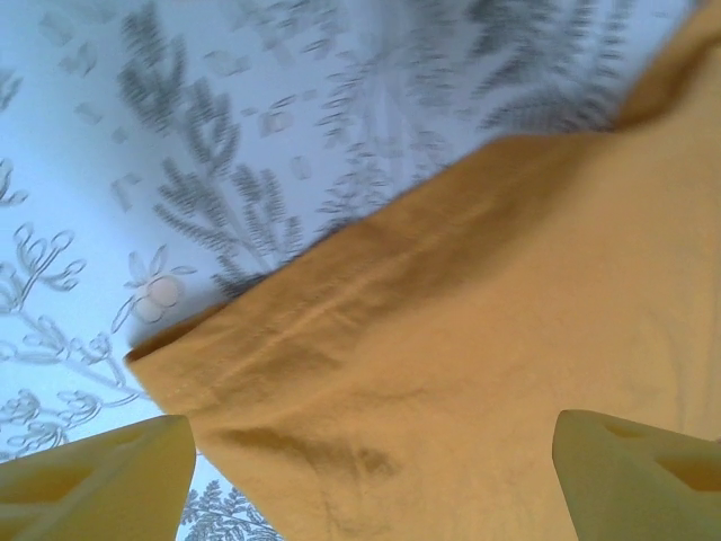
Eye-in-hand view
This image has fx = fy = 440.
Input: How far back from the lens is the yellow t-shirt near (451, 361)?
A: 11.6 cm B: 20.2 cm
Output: B
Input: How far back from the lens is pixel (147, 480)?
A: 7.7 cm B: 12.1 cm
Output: A
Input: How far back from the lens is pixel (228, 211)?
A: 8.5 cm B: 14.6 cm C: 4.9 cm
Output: B
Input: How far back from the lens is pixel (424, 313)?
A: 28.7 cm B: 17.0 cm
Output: B
